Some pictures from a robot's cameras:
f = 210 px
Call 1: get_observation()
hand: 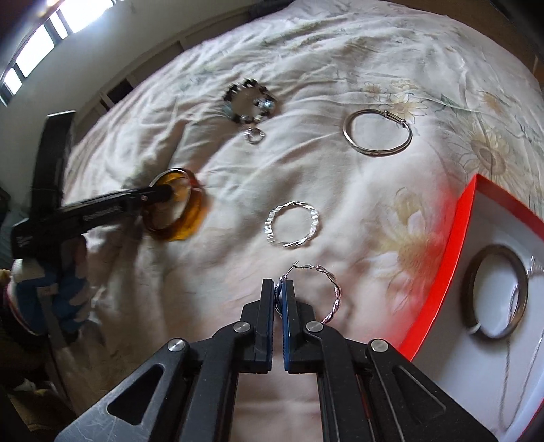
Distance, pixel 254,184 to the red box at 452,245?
around 6.4 inches
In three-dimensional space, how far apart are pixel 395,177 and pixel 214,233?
around 6.1 inches
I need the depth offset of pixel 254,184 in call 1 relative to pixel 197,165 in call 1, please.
around -1.2 inches
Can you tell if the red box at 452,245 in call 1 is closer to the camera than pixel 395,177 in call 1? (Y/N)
Y
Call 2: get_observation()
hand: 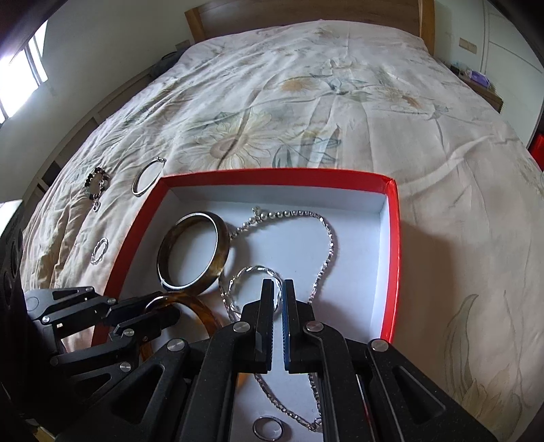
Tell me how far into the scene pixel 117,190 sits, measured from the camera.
around 10.2 inches
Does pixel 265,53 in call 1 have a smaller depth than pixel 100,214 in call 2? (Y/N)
N
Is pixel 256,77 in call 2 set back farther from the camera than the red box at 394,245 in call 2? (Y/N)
Y
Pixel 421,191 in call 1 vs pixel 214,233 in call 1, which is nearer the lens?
pixel 421,191 in call 1
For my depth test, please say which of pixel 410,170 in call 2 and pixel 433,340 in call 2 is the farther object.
pixel 410,170 in call 2
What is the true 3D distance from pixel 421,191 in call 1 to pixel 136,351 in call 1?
around 11.0 inches
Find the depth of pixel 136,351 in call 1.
around 5.5 inches
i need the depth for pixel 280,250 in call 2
around 6.0 inches
